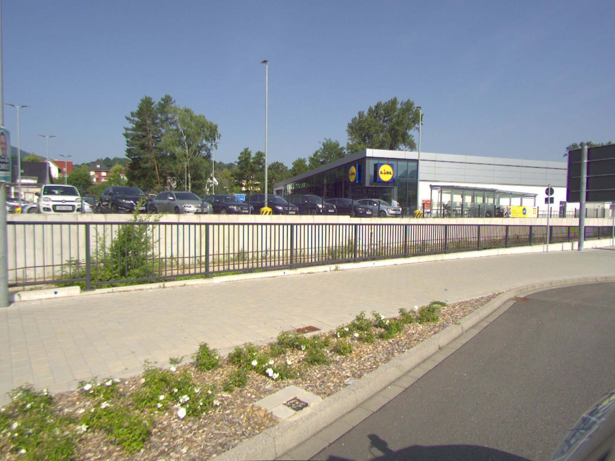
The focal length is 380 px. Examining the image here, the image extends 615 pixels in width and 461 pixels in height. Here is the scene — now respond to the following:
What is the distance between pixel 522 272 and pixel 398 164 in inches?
1237

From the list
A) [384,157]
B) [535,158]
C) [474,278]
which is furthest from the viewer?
[535,158]

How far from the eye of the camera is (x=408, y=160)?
139 feet

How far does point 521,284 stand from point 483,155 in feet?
131

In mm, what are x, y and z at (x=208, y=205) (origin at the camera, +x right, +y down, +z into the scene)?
(-4813, -1159, 18217)

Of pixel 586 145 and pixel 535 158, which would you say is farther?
pixel 535 158

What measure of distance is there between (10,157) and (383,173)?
3735 centimetres

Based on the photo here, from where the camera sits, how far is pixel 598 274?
472 inches

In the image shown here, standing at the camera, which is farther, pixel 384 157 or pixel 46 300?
pixel 384 157

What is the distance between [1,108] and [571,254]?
69.2ft

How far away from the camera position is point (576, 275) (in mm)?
11566

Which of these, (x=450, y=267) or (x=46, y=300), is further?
(x=450, y=267)

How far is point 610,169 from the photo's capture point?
68.7 feet

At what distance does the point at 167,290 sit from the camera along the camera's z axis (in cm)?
743

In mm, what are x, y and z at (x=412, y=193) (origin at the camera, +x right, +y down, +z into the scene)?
(13072, -4408, 48482)

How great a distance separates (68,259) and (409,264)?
1238cm

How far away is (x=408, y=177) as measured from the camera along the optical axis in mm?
42376

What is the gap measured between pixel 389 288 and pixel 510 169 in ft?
149

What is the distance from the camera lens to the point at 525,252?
17.7 meters

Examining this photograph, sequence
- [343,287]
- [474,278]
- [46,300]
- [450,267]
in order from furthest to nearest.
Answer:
[450,267], [474,278], [343,287], [46,300]

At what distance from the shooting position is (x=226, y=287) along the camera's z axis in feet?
26.1

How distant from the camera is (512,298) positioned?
8.35 m

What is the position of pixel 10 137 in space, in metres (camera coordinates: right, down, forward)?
(-4.85, -1.45, 5.96)
